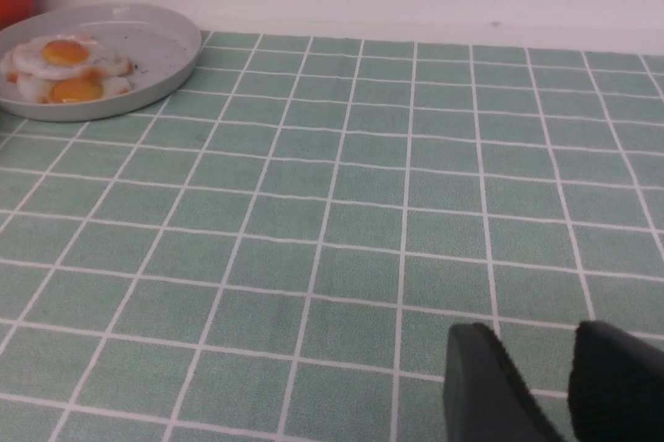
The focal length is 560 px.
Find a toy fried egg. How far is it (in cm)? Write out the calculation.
Location: (58, 57)
Edges: (2, 60), (120, 53)
Span in pixels = √((120 - 2)² + (60 - 53)²) = 118 px
Physical span ≈ 9.7 cm
Depth = focal length × physical span / span in pixels = 560 × 9.7 / 118 = 46.0 cm
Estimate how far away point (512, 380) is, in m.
0.090
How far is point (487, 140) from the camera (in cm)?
40.0
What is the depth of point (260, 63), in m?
0.493
